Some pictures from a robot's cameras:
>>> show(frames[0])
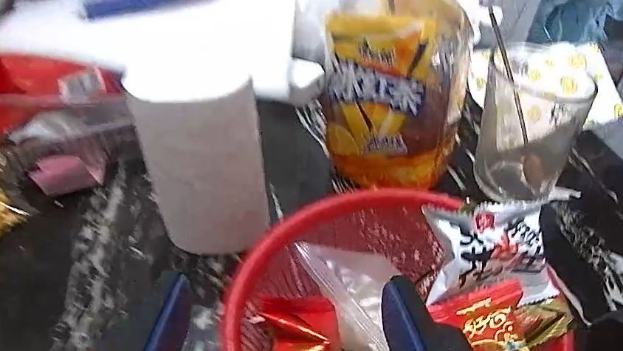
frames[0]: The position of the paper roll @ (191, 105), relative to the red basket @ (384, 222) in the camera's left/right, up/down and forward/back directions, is 11 centimetres left, 7 centimetres up and 4 centimetres back.
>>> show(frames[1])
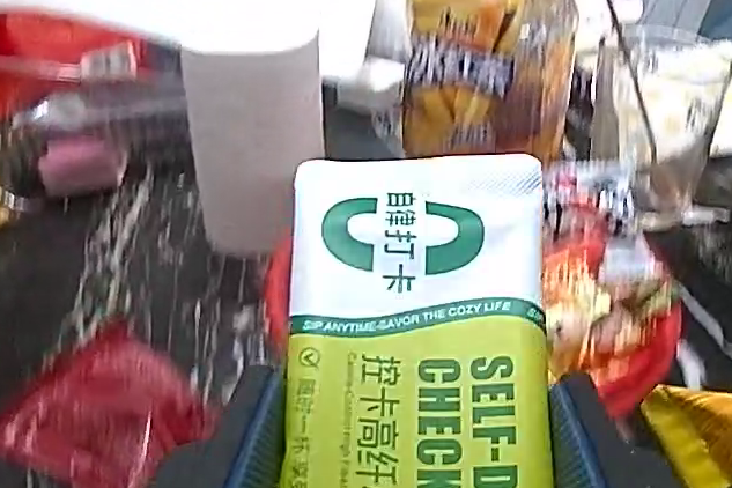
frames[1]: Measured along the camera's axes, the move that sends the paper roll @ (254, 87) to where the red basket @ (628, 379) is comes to 16 centimetres right, 13 centimetres down and 10 centimetres back.
